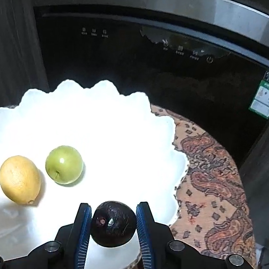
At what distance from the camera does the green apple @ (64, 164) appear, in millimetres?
234
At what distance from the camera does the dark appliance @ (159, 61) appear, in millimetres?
352
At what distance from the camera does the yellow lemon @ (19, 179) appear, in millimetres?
217
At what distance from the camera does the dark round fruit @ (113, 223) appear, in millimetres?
111
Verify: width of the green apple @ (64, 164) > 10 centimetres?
no
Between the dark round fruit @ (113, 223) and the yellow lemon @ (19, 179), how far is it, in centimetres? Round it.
15
